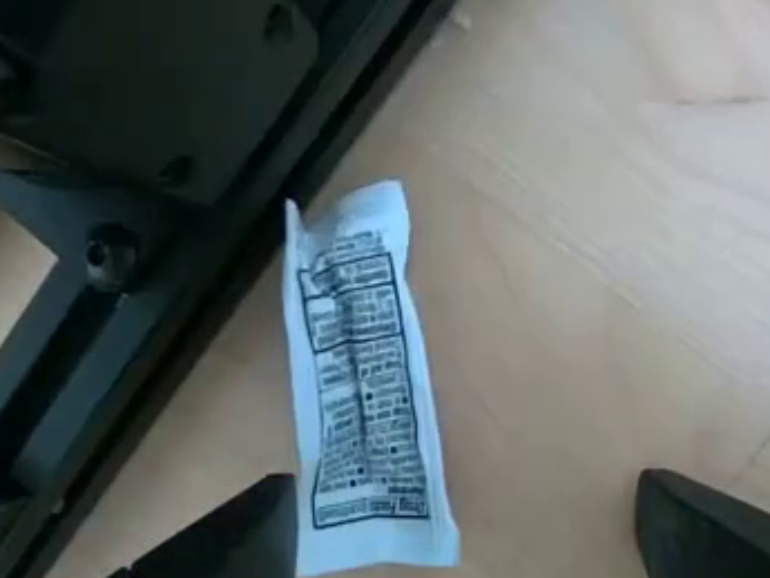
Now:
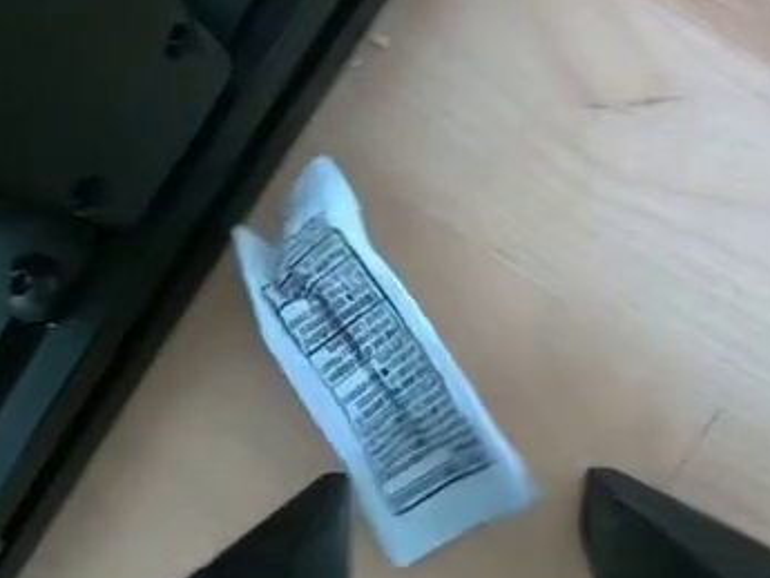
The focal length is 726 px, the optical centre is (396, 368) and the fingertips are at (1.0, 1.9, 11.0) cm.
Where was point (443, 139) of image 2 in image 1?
[517, 125]
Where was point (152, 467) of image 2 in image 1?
[210, 434]
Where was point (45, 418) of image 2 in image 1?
[114, 385]
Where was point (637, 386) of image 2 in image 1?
[700, 391]
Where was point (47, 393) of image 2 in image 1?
[118, 361]
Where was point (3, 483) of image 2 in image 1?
[70, 445]
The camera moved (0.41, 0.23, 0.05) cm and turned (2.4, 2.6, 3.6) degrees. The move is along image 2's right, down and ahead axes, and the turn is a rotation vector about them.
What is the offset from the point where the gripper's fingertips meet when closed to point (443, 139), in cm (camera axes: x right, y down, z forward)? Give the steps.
Match in image 1: (517, 125)
Lens distortion: small
Without the rotation = (517, 125) rotated by (-2.4, -2.6, -3.6) degrees = (468, 154)
Parallax in x = 468 - 443 = 25 px
Pixels from centre = 468 - 396 = 72 px
Depth = (focal length × move right - pixels from centre × move ahead) / parallax = (726 × 0.41 - 72 × 0.05) / 25 = (297.66 - 3.6) / 25 = 294.06 / 25 = 11.8 cm
Right of the camera = (x - centre x) × depth / focal length = (443 - 396) × 11.8 / 726 = 0.8 cm
Down from the camera = (y - centre y) × depth / focal length = (139 - 368) × 11.8 / 726 = -3.7 cm
Offset = (right, down, depth) - fingertips = (0.8, -3.7, 11.8) - (1.0, 1.9, 11.0) = (-0.2, -5.6, 0.8) cm
Between the fingers? no
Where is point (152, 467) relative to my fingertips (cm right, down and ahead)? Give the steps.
Match in image 1: (210, 434)
Lens distortion: small
Without the rotation = (210, 434) rotated by (-2.4, -2.6, -3.6) degrees = (179, 479)
Parallax in x = 179 - 152 = 27 px
Pixels from centre = 179 - 396 = -217 px
Depth = (focal length × move right - pixels from centre × move ahead) / parallax = (726 × 0.41 - (-217) × 0.05) / 27 = (297.66 - (-10.85)) / 27 = 308.51 / 27 = 11.4 cm
Right of the camera = (x - centre x) × depth / focal length = (152 - 396) × 11.4 / 726 = -3.8 cm
Down from the camera = (y - centre y) × depth / focal length = (467 - 368) × 11.4 / 726 = 1.6 cm
Offset = (right, down, depth) - fingertips = (-3.8, 1.6, 11.4) - (1.0, 1.9, 11.0) = (-4.8, -0.3, 0.4) cm
Between the fingers? maybe
